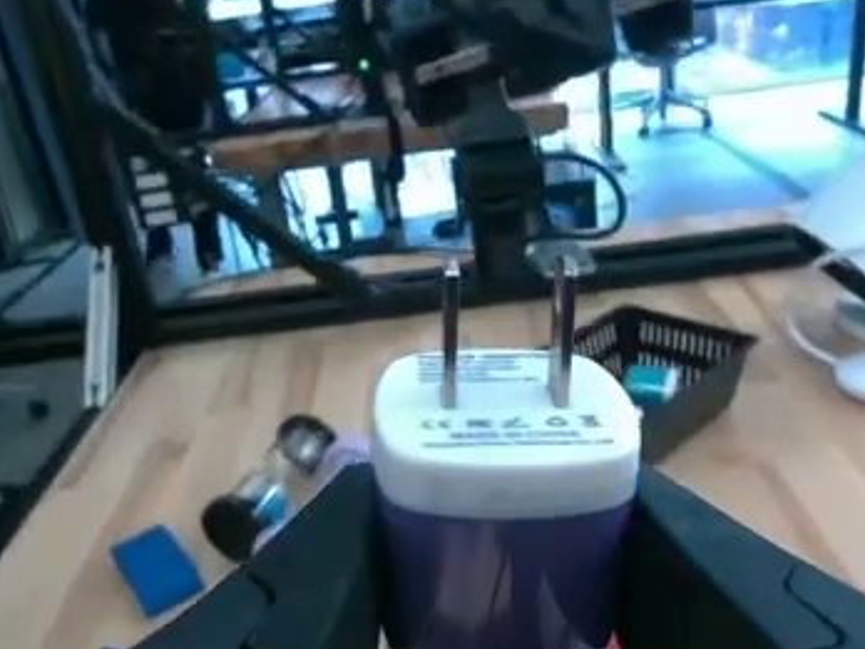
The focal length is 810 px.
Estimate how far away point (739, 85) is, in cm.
430.4
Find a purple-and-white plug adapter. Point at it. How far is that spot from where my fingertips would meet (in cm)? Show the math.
Where the fingertips would meet: pixel (508, 507), depth ≈ 10.9 cm
Purple-and-white plug adapter: pixel (508, 525), depth ≈ 9.2 cm
Ahead = object depth − fingertip depth = 9.2 − 10.9 = -1.7 cm
Right of the fingertips ≈ -0.2 cm
Down from the fingertips ≈ -0.1 cm
Total distance = √(ahead² + right² + down²) = √((-1.7)² + (-0.2)² + (-0.1)²) = 1.7 cm
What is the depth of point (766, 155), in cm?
390.1
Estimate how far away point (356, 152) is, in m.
1.707
